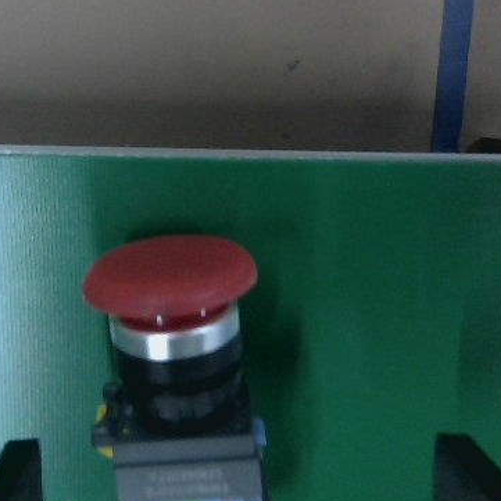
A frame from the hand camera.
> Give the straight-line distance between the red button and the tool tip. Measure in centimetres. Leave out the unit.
5.0
